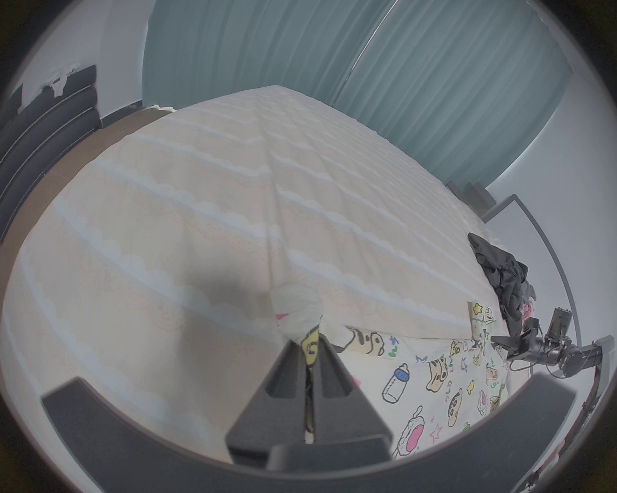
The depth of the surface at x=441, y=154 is 105.4 cm.
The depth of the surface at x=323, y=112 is 55.7 cm.
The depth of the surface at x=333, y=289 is 14.6 cm.
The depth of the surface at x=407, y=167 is 61.2 cm.
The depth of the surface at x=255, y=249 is 13.7 cm.
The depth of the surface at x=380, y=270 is 18.5 cm.
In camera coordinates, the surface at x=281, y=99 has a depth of 46.5 cm.
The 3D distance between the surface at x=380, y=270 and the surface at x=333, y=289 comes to 7.4 cm.
